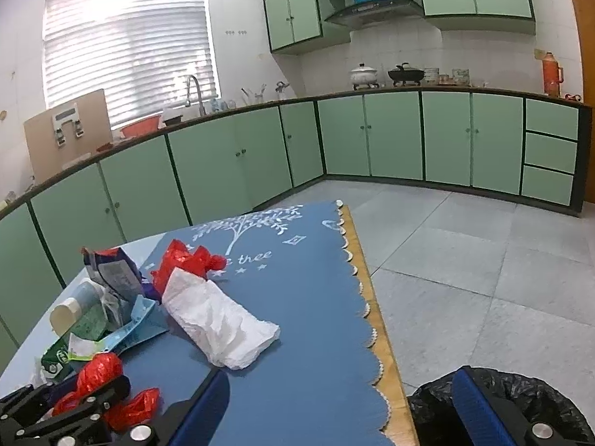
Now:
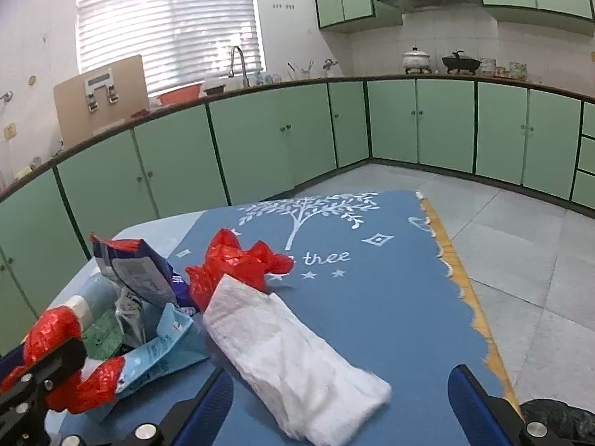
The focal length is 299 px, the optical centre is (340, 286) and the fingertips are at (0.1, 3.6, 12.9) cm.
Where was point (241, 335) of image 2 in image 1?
[186, 306]
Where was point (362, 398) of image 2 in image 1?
[262, 338]
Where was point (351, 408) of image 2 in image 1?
[253, 343]
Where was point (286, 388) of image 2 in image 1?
[209, 329]
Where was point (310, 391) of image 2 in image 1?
[225, 330]
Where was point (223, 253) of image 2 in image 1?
[174, 254]
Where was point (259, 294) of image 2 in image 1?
[198, 278]
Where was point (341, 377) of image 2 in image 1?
[247, 324]
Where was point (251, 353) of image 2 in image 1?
[189, 312]
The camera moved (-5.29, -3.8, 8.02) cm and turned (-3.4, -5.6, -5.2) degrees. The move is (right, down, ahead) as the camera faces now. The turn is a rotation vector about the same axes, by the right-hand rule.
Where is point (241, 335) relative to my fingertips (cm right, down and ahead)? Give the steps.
Same point in image 1: (186, 306)
Lens distortion: large, but it has little effect on this depth
With the camera's turn undone = (186, 306) rotated by (3.4, 5.6, 5.2) degrees = (221, 276)
Shift in y = 276 - 335 = -59 px
Pixels from centre = 276 - 286 = -10 px
Depth = (focal length · move down - pixels from centre · move ahead) / shift = (299 · (-3.8) - (-10) · 8.02) / (-59) = (-1136.2 - (-80.2)) / (-59) = -1056 / (-59) = 17.9 cm
Right of the camera ≈ -6.3 cm
Down from the camera ≈ 3.1 cm
Offset = (right, down, depth) - fingertips = (-6.3, 3.1, 17.9) - (0.1, 3.6, 12.9) = (-6.4, -0.5, 5.0) cm
Between the fingers? no
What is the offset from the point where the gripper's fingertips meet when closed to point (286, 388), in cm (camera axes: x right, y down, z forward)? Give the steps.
Same point in image 1: (209, 329)
Lens distortion: small
With the camera's turn undone = (209, 329) rotated by (3.4, 5.6, 5.2) degrees = (241, 300)
Shift in y = 300 - 388 = -88 px
Pixels from centre = 300 - 286 = 14 px
Depth = (focal length · move down - pixels from centre · move ahead) / shift = (299 · (-3.8) - 14 · 8.02) / (-88) = (-1136.2 - 112.28) / (-88) = -1248.48 / (-88) = 14.2 cm
Right of the camera ≈ -2.7 cm
Down from the camera ≈ 5.1 cm
Offset = (right, down, depth) - fingertips = (-2.7, 5.1, 14.2) - (0.1, 3.6, 12.9) = (-2.8, 1.5, 1.3) cm
Between the fingers? maybe
